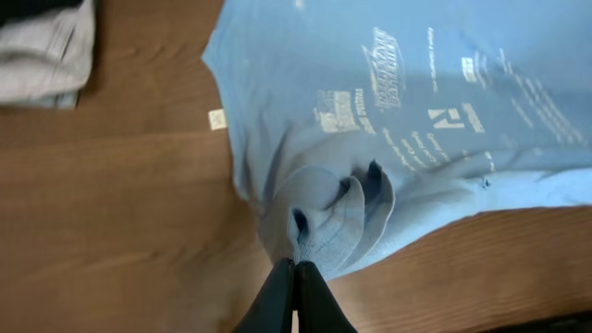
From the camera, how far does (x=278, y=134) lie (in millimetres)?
418

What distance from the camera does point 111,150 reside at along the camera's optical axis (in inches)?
16.07

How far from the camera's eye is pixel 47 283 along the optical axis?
1.320 ft

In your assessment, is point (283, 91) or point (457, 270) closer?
point (283, 91)

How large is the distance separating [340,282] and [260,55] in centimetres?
35.4

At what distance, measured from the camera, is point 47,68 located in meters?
0.345

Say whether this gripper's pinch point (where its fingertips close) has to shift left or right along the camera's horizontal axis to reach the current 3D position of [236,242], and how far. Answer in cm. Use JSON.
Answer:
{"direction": "left", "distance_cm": 8.6}

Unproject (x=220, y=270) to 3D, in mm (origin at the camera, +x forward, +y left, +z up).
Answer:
(428, 109, -148)

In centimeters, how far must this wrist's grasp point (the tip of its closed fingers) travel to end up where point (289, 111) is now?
34.8

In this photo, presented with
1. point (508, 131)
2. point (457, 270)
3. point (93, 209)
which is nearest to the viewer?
point (93, 209)

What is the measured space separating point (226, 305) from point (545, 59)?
24.15 inches

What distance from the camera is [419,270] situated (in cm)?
46.4

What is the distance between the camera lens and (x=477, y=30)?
1.498 ft

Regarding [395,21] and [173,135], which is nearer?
[173,135]

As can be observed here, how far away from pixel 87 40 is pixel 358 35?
1.153ft

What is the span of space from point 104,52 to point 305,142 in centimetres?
30.0

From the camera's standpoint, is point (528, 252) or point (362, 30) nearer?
point (362, 30)

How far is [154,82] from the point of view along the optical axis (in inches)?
16.25

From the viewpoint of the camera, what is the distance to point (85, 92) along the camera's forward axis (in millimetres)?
403

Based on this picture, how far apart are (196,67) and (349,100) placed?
22.0 cm

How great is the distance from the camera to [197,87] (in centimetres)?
41.9

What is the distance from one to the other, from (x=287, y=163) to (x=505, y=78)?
363 millimetres

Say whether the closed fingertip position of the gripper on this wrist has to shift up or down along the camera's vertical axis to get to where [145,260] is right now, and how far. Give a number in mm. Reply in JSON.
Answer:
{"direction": "down", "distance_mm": 96}

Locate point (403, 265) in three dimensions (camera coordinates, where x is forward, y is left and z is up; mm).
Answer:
(461, -164, -151)

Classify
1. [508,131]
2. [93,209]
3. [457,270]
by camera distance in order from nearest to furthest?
[93,209] < [508,131] < [457,270]

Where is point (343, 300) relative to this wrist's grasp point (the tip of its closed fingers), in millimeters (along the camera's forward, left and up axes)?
(357, -71, -167)

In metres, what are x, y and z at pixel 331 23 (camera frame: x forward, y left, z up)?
(0.435, -0.050, 0.209)
